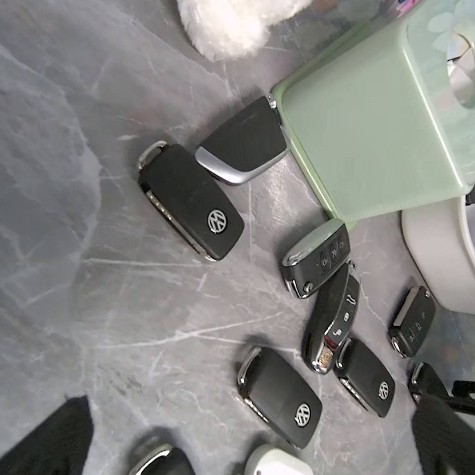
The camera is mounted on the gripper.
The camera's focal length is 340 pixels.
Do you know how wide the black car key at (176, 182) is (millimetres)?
The black car key at (176, 182) measures 33 mm across.
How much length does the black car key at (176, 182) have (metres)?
Judging from the image, the black car key at (176, 182) is about 0.068 m long.
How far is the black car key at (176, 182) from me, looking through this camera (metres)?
The distance between the lens and the black car key at (176, 182) is 0.179 m.
